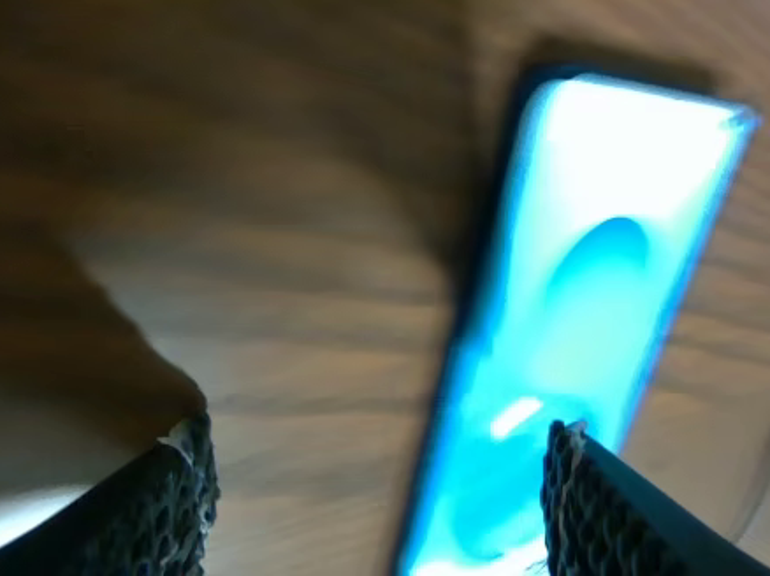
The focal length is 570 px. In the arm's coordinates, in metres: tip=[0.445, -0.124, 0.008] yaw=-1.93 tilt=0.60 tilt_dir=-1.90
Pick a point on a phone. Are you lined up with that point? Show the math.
Phone: at (626, 146)
Going straight down, the gripper lands at: (327, 407)
Offset right in the image ~ 0.064 m
Offset up in the image ~ 0.044 m
Image right, in the arm's axes = (cos(yaw), sin(yaw)) = (cos(-1.93), sin(-1.93)) = (-0.352, -0.936)
Image up, in the arm's axes = (-sin(yaw), cos(yaw)) = (0.936, -0.352)
Move = offset right * image right + offset up * image up = 0.064 * (-0.352, -0.936) + 0.044 * (0.936, -0.352) = (0.019, -0.075) m
Target = tip + move = (0.445, -0.124) + (0.019, -0.075) = (0.464, -0.199) m
Length of the move = sqrt(0.019**2 + (-0.075)**2) = 0.077 m
Lined up (within 0.02 m)? 0.077 >= 0.02, so no
